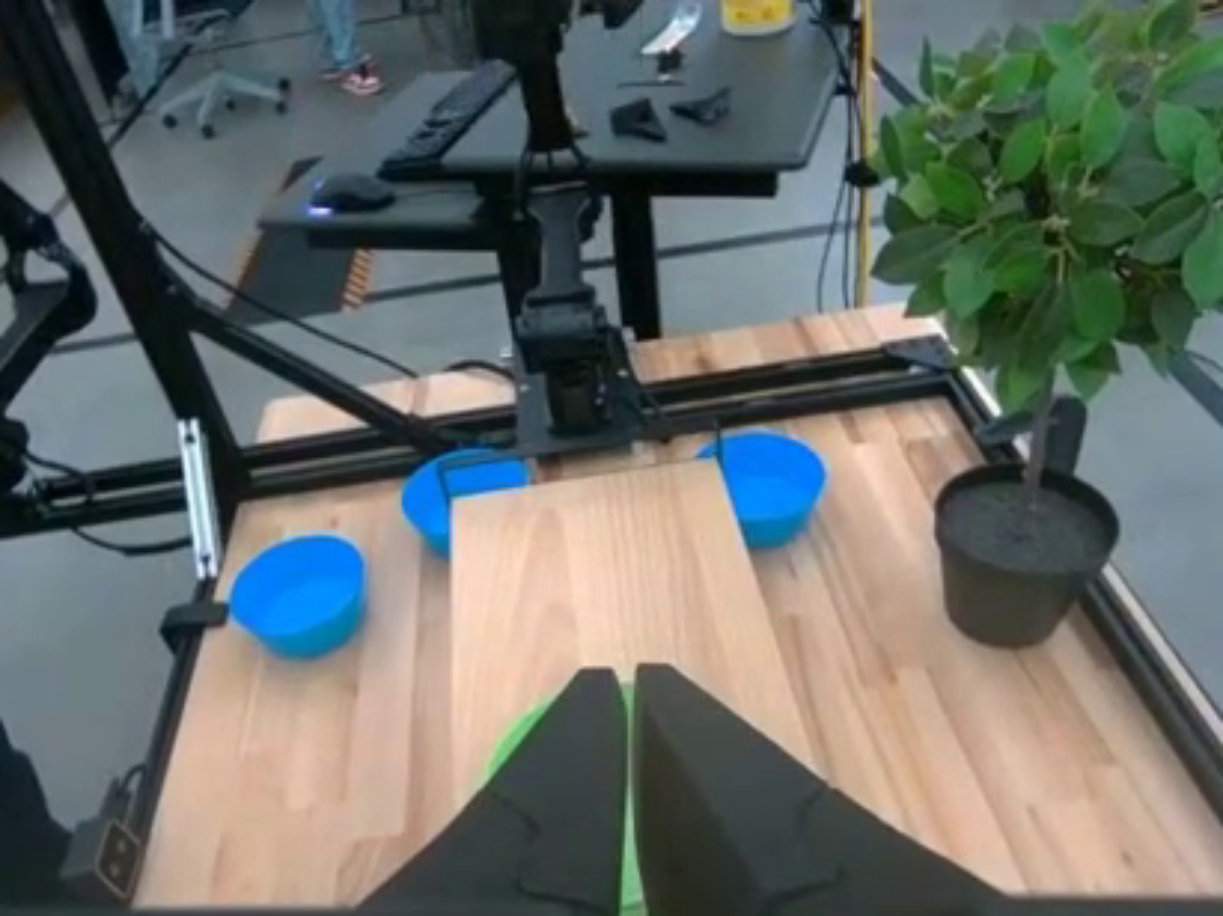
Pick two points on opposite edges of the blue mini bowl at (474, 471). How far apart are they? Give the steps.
Actual span ≈ 10.9 cm
Edge pixels: (414, 528), (499, 453)
Apparent span = sqrt((499 - 414)^2 + (528 - 453)^2) = 113 px
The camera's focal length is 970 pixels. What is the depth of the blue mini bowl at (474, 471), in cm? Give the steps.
Depth = focal length * actual span / apparent span = 970 * 10.9 / 113 = 93.6 cm
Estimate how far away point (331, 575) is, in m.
0.849
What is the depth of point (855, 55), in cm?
141.5
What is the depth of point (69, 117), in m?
0.727
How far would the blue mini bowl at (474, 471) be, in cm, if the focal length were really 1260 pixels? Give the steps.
Depth = focal length * actual span / apparent span = 1260 * 10.9 / 113 = 121.5 cm
